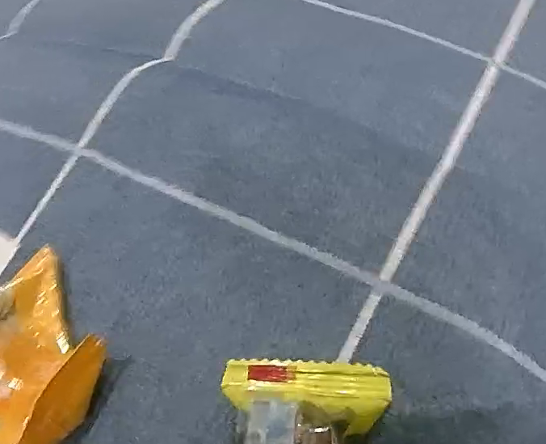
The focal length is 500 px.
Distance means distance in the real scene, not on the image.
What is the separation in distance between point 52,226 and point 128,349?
0.198 ft

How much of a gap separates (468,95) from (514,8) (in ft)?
0.266

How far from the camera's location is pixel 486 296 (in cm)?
13.7

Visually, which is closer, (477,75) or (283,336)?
(283,336)

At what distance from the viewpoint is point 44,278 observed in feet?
0.499

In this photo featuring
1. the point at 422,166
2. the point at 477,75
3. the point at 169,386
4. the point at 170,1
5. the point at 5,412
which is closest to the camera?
the point at 5,412

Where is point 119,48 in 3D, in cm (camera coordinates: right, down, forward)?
(-7.2, -8.6, 22.1)

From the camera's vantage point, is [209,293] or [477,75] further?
[477,75]

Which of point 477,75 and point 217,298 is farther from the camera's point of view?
point 477,75

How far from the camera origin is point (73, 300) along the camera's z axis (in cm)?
15.3

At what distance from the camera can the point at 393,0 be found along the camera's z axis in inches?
8.64

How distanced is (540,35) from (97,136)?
0.662 feet

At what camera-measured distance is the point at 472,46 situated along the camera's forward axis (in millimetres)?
198

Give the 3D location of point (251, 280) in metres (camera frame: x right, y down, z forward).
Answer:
(-0.006, 0.017, 0.148)

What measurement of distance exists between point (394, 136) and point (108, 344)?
0.119m

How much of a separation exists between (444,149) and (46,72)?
0.186 m

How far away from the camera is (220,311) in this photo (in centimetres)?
14.4

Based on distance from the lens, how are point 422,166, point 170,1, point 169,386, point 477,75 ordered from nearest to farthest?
point 169,386
point 422,166
point 477,75
point 170,1

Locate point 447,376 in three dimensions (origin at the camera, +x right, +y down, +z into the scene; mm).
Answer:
(48, 41, 126)

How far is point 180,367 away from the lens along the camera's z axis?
0.137m

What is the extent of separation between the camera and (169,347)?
0.462 ft

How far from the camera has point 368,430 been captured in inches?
4.59

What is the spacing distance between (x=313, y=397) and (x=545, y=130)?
136mm
